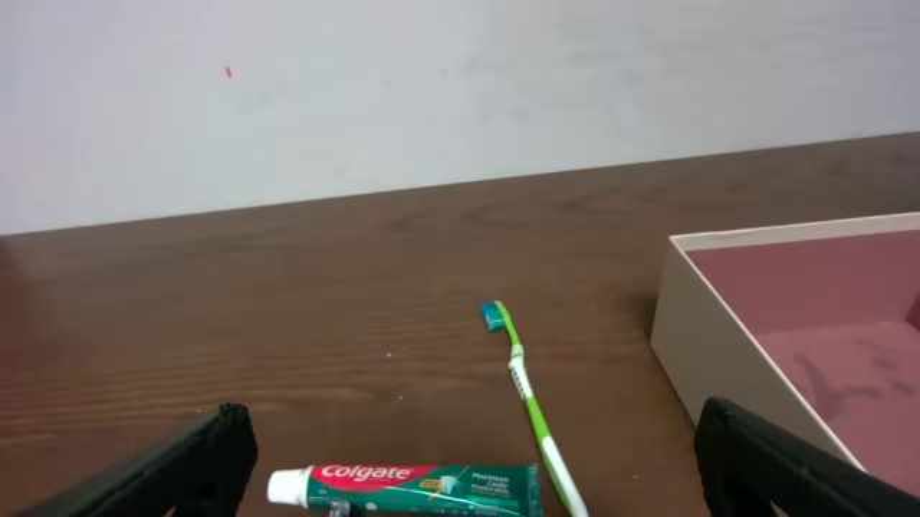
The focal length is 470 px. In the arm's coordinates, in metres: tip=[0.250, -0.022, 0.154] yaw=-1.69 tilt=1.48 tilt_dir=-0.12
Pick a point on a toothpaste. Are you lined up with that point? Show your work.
Toothpaste: pixel (465, 488)
Spot straight below the gripper: below the image
Error right in the image ≈ -0.009 m
Error up in the image ≈ 0.082 m
Image right, in the arm's axes = (cos(yaw), sin(yaw)) = (cos(-1.69), sin(-1.69)) = (-0.119, -0.993)
Image up, in the arm's axes = (-sin(yaw), cos(yaw)) = (0.993, -0.119)
Move = error right · image right + error up · image up = -0.009 · (-0.119, -0.993) + 0.082 · (0.993, -0.119) = (0.082, -0.001) m
New position = tip + move = (0.250, -0.022) + (0.082, -0.001) = (0.332, -0.023) m
Distance to move = √(0.082² + (-0.001)²) = 0.082 m
Lined up (within 0.02 m)? 0.082 ≥ 0.02, so no
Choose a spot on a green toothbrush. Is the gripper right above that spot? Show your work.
Green toothbrush: pixel (496, 315)
Spot straight below the gripper: below the image
Error right in the image ≈ 0.016 m
Error up in the image ≈ 0.234 m
Image right, in the arm's axes = (cos(yaw), sin(yaw)) = (cos(-1.69), sin(-1.69)) = (-0.119, -0.993)
Image up, in the arm's axes = (-sin(yaw), cos(yaw)) = (0.993, -0.119)
Move = error right · image right + error up · image up = 0.016 · (-0.119, -0.993) + 0.234 · (0.993, -0.119) = (0.230, -0.044) m
New position = tip + move = (0.250, -0.022) + (0.230, -0.044) = (0.480, -0.066) m
Distance to move = √(0.230² + (-0.044)²) = 0.234 m
Lined up (within 0.02 m)? 0.234 ≥ 0.02, so no
